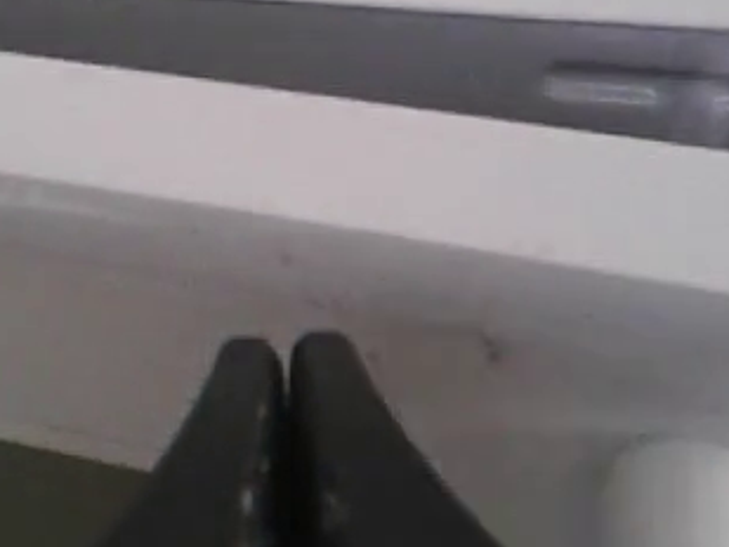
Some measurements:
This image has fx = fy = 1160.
Input: Of the two, the point at (251, 501) and the point at (565, 343), which one is farther back?
Output: the point at (565, 343)
Input: Does the point at (439, 543) or the point at (414, 36) sit farther from the camera?
Output: the point at (414, 36)
Input: what is distance of the point at (657, 95) to the camera
Report lengths in centimeters.
Output: 17.8 centimeters
Input: Depth to the point at (442, 505), please. Report lengths in centimeters.
Output: 8.8 centimeters
Input: how far is the point at (565, 343) from the point at (439, 543) in real life
Report lengths in centimeters.
Output: 4.6 centimeters
Input: Please tell me the depth of the point at (230, 420) as seen from the camera. Report lengths in centimeters.
Output: 9.9 centimeters
